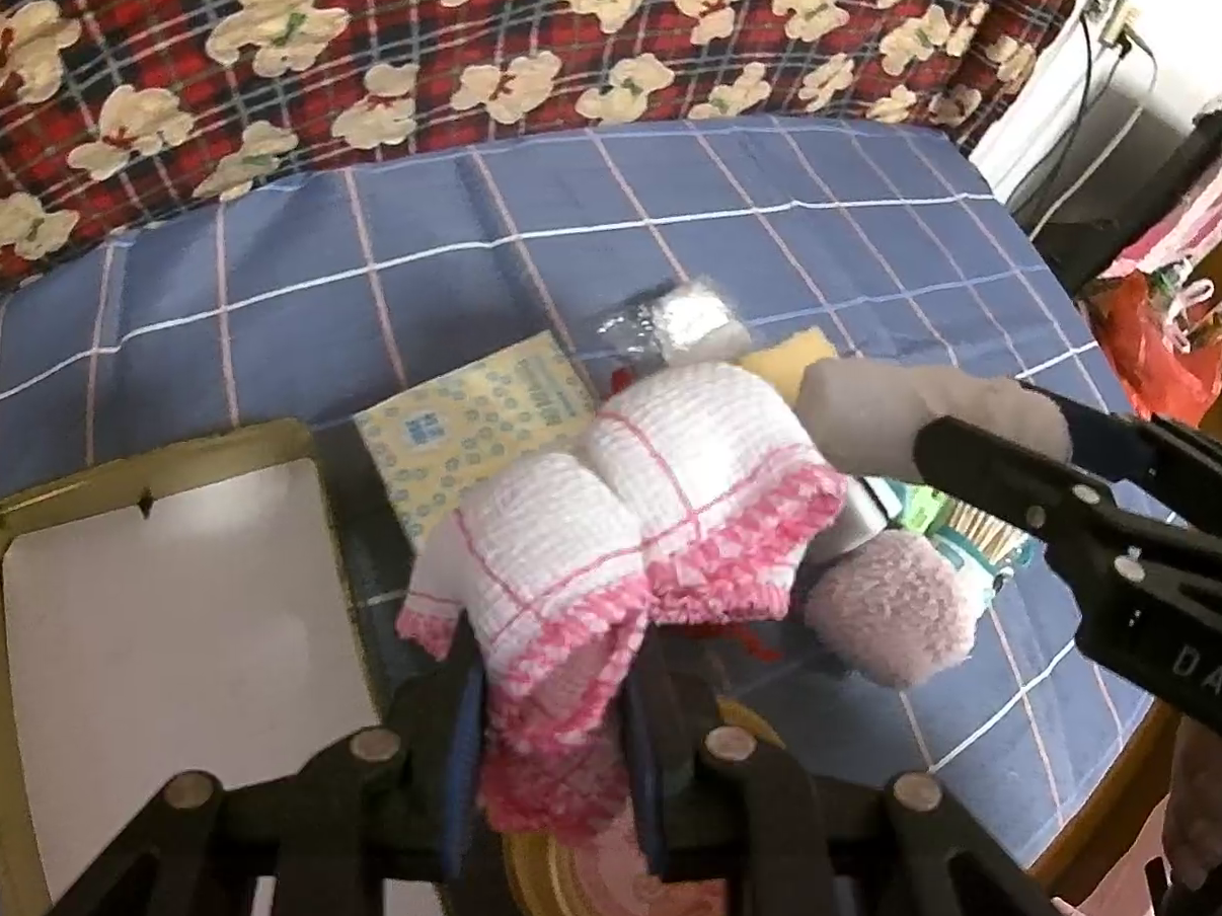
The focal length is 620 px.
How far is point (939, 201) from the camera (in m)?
0.457
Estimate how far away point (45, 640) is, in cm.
21.2
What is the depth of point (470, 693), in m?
0.091
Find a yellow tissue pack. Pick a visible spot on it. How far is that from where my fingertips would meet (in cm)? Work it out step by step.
Where the fingertips would meet: pixel (552, 631), depth ≈ 13.1 cm
Yellow tissue pack: pixel (469, 428), depth ≈ 23.7 cm
Ahead = object depth - fingertip depth = 23.7 - 13.1 = 10.6 cm
Right of the fingertips ≈ -3.2 cm
Down from the fingertips ≈ -5.1 cm
Straight-line distance = √(ahead² + right² + down²) = √(10.6² + (-3.2)² + (-5.1)²) = 12.2 cm
